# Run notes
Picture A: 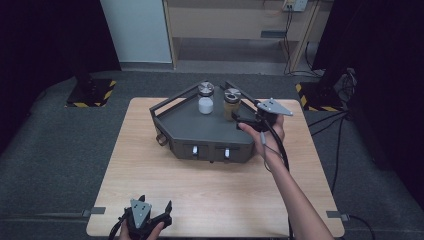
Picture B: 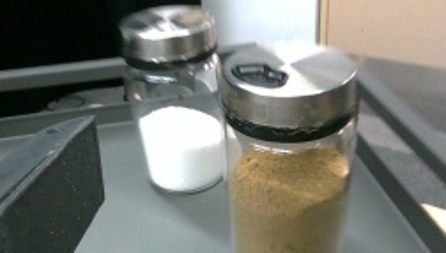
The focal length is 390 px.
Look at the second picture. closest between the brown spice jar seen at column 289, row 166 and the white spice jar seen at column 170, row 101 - the brown spice jar
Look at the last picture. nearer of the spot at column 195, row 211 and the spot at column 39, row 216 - the spot at column 39, row 216
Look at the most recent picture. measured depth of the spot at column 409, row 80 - 184.9 cm
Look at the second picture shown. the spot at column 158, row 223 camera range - 24.5 cm
